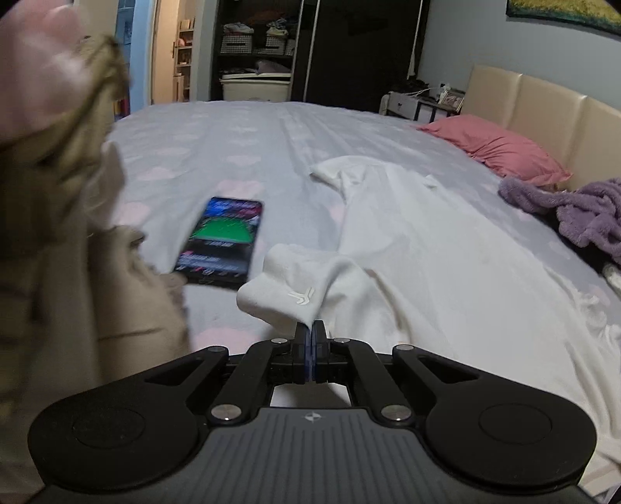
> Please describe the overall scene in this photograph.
The photograph shows a bedroom in which a bed with a grey, pink-patterned cover holds a white garment, a lit phone, a pink pillow and a purple fabric item. A black gripper occupies the foreground, and a pile of brown and khaki fabric stands at the left. A padded cream headboard is on the right, while shelving and a doorway are visible in the background.
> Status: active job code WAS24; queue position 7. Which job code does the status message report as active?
The active job code is WAS24.
> I'd like the distance from the camera to the lit phone at pixel (224, 242). Tell me briefly.
Estimated at 30.3 cm.
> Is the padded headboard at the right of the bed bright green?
No, the padded headboard is cream in colour.
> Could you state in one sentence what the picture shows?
The picture shows a black gripper positioned before a white garment spread on a bed, with a lit phone lying nearby.
